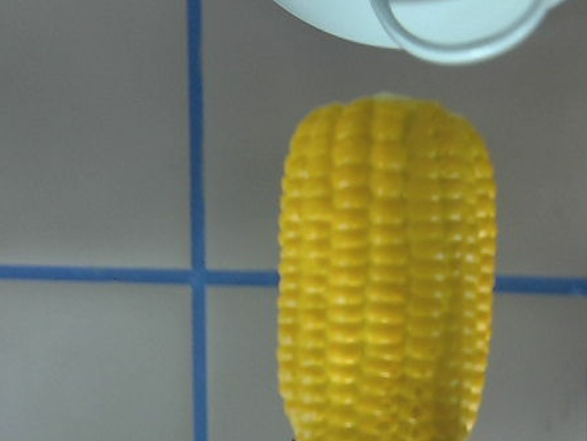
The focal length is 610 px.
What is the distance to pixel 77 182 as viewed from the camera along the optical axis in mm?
394

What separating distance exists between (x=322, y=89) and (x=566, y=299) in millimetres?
179

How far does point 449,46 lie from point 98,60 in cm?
22.4

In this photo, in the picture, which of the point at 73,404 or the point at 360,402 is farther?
the point at 73,404

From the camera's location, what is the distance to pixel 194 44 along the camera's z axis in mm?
373

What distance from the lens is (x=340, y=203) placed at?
0.124 m

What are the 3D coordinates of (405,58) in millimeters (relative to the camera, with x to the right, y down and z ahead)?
(63, -90, 343)

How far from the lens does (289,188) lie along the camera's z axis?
0.134 meters

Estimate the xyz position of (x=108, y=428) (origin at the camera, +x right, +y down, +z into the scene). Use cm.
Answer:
(-11.8, 13.3, 39.1)

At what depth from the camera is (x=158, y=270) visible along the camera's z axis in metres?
0.381

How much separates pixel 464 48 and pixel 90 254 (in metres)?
0.257

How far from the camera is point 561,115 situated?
322mm

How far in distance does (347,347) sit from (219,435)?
0.277 m

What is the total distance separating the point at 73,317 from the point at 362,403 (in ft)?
1.036

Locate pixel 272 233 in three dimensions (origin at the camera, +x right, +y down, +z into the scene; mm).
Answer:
(-12, 8, 362)

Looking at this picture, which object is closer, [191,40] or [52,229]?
[191,40]

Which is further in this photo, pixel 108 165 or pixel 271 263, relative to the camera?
pixel 108 165

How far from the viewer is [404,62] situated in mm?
343

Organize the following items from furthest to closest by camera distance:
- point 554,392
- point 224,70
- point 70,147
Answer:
1. point 70,147
2. point 224,70
3. point 554,392

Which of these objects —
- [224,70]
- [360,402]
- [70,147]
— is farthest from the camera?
[70,147]

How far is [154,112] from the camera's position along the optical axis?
380 mm

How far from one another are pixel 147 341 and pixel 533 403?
0.232m

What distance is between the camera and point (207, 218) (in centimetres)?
37.2
